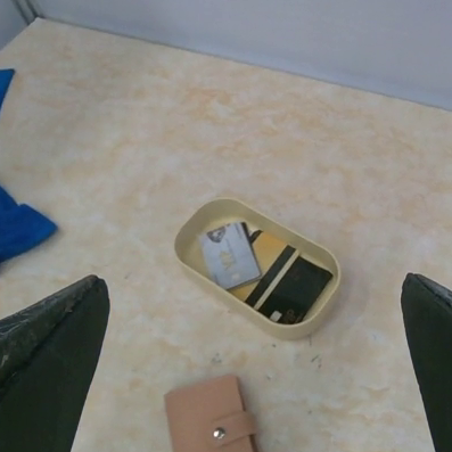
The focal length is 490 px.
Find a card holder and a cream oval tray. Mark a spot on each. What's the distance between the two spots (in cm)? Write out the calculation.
Card holder: at (212, 422), depth: about 45.2 cm
Cream oval tray: at (226, 211), depth: about 61.5 cm
Gap across the image: about 19.6 cm
Depth gap = 61.5 - 45.2 = 16.3 cm
Distance = sqrt(gap across the image^2 + depth gap^2) = sqrt(19.6^2 + 16.3^2) = 25.5 cm
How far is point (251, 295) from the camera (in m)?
0.541
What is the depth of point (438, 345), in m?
0.118
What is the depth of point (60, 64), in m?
0.843
